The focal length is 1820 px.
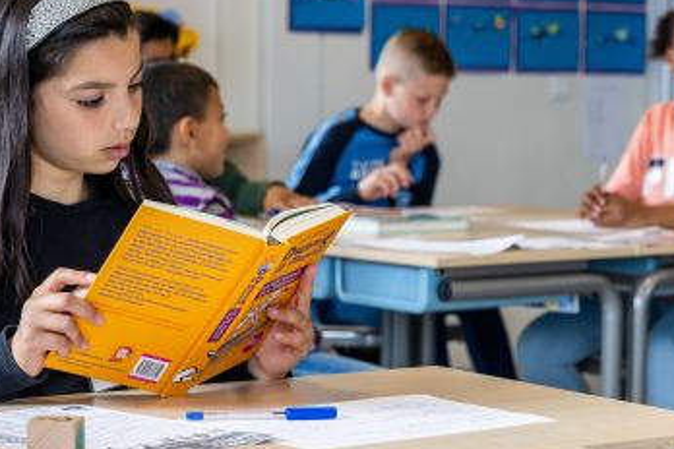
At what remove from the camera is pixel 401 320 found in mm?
4586

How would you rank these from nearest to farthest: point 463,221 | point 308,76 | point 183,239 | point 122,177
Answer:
point 183,239
point 122,177
point 463,221
point 308,76

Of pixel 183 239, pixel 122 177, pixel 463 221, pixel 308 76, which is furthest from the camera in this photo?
pixel 308 76

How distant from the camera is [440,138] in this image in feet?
22.3

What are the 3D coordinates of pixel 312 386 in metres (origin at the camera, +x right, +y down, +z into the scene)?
(-0.03, 0.21, 2.37)

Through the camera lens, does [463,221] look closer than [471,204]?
Yes

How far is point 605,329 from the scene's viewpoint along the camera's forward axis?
168 inches

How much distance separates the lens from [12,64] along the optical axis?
2.38 m

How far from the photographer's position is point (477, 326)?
199 inches

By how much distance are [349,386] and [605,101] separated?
503 centimetres

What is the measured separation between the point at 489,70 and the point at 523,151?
356 millimetres

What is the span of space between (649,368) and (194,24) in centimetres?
243

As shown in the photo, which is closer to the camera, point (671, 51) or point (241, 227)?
point (241, 227)

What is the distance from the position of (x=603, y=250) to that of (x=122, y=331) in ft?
7.04

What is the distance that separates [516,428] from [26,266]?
723mm

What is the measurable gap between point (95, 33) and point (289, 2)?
4.03 metres

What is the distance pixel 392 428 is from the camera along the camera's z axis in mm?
2019

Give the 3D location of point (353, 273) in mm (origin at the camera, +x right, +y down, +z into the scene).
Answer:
(37, 112, 4134)

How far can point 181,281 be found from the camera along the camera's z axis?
213 centimetres

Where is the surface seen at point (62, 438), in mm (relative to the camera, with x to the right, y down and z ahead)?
(-259, 202, 1718)

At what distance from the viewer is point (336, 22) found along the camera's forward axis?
6.51m

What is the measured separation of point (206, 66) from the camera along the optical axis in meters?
6.21

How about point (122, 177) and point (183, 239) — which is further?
point (122, 177)
